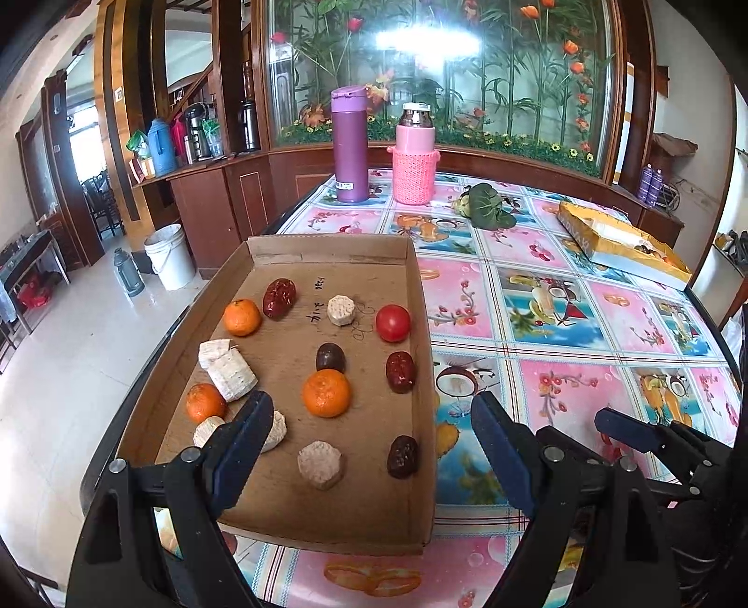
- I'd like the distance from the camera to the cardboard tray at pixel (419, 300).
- It's about 24.2 cm away.
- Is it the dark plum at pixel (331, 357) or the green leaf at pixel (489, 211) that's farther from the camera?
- The green leaf, I'd say.
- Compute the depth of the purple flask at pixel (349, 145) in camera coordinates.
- I'd estimate 43.9 cm.
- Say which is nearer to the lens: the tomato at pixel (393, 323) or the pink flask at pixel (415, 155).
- That's the tomato.
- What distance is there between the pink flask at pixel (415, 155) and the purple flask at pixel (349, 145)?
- approx 11.5 cm
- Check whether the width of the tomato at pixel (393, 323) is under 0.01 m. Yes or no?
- No.
